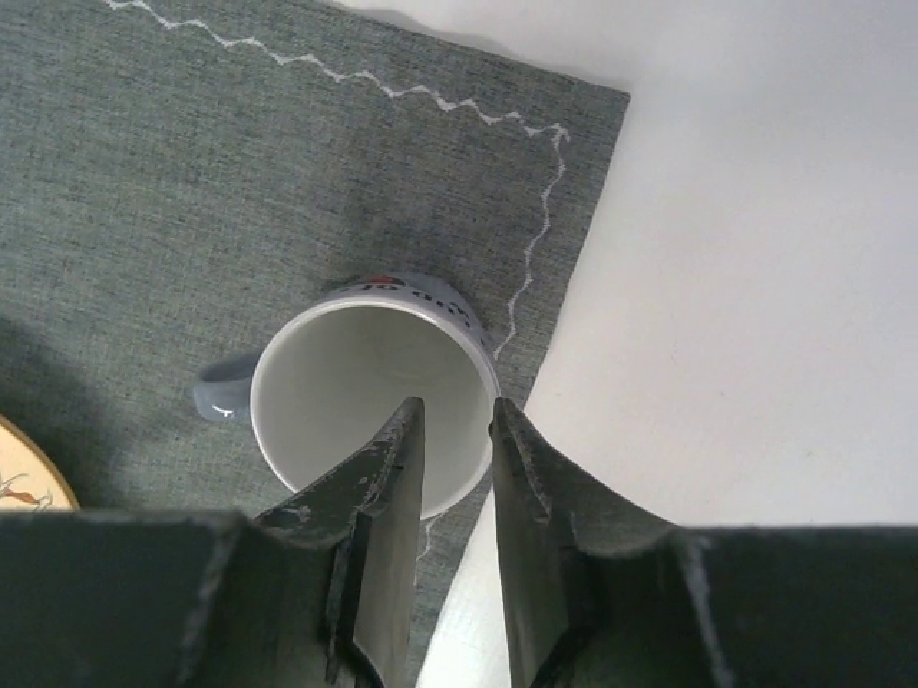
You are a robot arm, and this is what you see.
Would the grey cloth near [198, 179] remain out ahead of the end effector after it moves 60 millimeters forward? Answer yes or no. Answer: yes
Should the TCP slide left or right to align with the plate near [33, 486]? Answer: left
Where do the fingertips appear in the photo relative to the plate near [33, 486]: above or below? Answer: above
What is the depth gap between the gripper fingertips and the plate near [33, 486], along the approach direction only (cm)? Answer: 3.0 centimeters
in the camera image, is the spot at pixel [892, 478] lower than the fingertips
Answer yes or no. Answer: yes
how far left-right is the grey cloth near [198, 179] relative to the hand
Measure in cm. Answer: left by 10.3 centimeters
